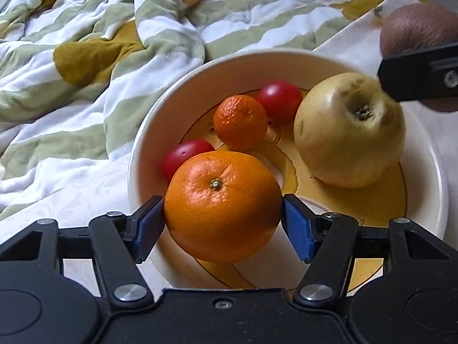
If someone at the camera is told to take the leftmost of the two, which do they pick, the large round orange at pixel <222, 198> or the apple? the large round orange
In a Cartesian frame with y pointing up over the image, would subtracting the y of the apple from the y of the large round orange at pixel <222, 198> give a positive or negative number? negative
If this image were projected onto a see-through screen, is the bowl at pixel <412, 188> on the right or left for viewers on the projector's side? right
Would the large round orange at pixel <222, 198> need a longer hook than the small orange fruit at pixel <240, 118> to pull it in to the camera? no
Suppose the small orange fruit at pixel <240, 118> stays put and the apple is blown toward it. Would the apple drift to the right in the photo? no
